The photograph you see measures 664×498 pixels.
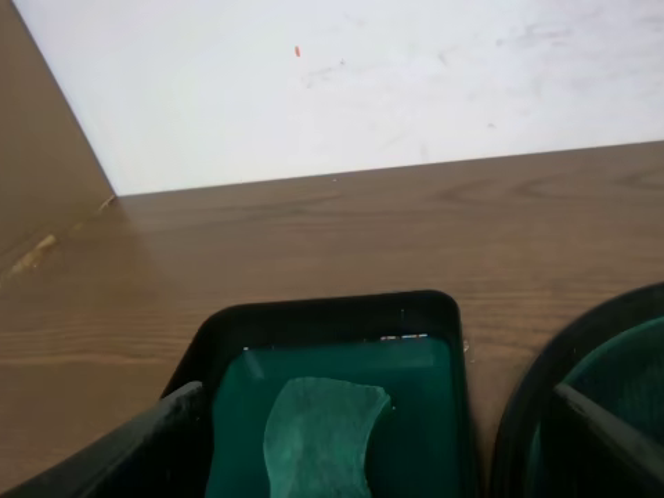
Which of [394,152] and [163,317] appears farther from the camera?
[394,152]

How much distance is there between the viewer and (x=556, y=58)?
0.49 metres

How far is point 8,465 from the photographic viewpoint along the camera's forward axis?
1.082 ft

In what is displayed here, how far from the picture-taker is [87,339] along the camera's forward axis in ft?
1.44

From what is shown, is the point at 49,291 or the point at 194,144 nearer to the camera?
the point at 49,291

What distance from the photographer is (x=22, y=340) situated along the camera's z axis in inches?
18.21

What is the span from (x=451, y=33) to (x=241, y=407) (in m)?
0.45

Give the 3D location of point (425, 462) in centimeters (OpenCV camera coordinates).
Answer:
(5.3, 12.2, 25.0)

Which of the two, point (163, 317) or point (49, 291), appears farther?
point (49, 291)

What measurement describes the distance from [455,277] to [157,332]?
10.70 inches

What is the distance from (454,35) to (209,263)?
1.243 feet

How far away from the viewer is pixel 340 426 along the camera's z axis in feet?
0.83

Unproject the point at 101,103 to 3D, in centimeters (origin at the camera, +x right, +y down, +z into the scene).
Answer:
(-32.2, -20.6, 66.5)

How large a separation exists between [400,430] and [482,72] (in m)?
0.43

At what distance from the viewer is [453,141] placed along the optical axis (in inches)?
22.54

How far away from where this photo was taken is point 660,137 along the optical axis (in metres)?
0.51

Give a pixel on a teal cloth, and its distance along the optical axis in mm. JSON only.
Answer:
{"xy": [323, 436], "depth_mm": 249}

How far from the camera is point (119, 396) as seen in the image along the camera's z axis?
0.36m
